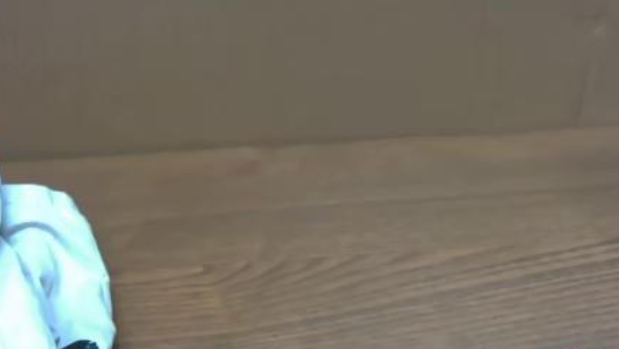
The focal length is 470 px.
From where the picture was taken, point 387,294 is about 35.3 centimeters away.
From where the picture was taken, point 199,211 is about 48.6 centimeters away.
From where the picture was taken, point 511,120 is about 61.7 centimeters away.
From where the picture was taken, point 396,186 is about 50.4 centimeters away.
